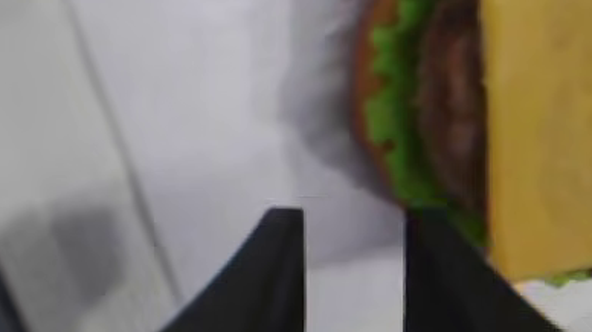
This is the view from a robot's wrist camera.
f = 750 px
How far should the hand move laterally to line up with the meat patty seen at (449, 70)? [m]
right: 0.020

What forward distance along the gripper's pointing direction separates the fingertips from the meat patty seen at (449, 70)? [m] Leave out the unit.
0.047

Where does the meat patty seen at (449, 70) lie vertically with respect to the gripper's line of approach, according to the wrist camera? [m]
up: 0.016

